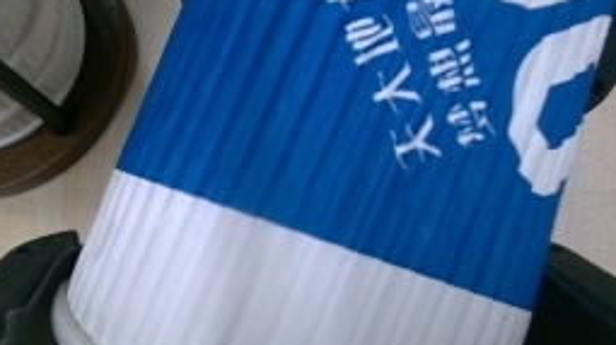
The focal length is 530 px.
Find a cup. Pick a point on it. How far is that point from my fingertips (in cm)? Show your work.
Where the fingertips would meet: pixel (277, 261), depth ≈ 11.4 cm
Cup: pixel (346, 237), depth ≈ 5.1 cm
Forward = object depth - fingertip depth = 5.1 - 11.4 = -6.3 cm
Right of the fingertips ≈ 0.1 cm
Down from the fingertips ≈ -0.6 cm
Total distance = sqrt(forward^2 + right^2 + down^2) = sqrt((-6.3)^2 + 0.1^2 + (-0.6)^2) = 6.3 cm
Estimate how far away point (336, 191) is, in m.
0.05
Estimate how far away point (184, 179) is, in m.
0.06
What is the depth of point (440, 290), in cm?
5.2
